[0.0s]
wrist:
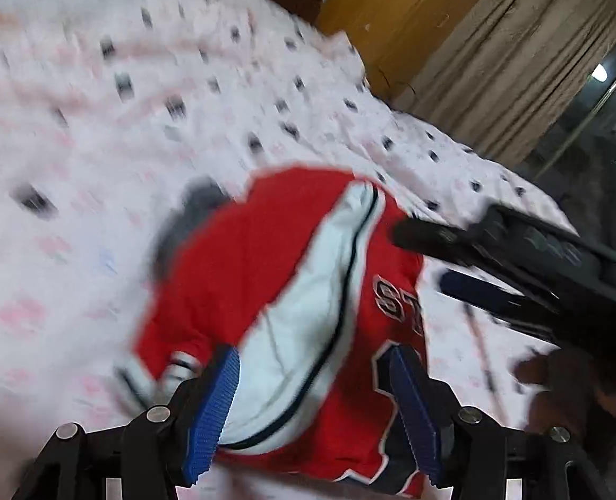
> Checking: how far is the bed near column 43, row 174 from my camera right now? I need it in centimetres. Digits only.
17.2
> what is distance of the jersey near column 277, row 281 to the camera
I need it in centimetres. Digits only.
16.2
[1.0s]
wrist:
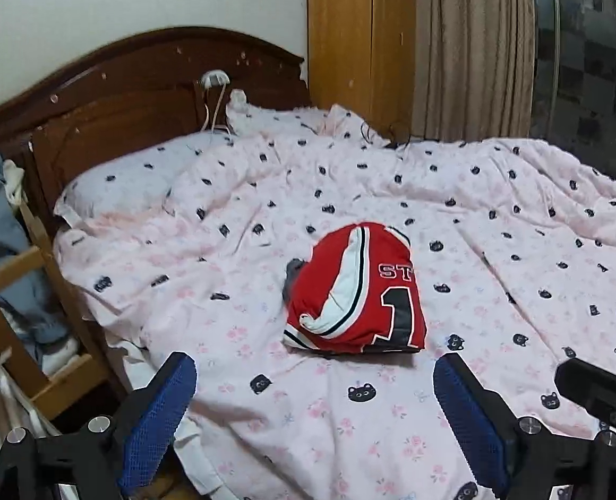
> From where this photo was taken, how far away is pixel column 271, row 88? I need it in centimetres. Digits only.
144.3
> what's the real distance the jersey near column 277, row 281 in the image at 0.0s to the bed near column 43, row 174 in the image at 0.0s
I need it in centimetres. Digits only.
18.7
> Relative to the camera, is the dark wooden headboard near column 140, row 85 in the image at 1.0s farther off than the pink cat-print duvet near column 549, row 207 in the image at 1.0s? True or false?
True
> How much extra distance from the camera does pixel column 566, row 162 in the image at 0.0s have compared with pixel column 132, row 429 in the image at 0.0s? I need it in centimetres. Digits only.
140.5
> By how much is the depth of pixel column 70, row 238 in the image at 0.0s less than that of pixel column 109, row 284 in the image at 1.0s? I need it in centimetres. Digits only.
28.5
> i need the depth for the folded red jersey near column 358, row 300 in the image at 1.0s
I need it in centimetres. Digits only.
40.5
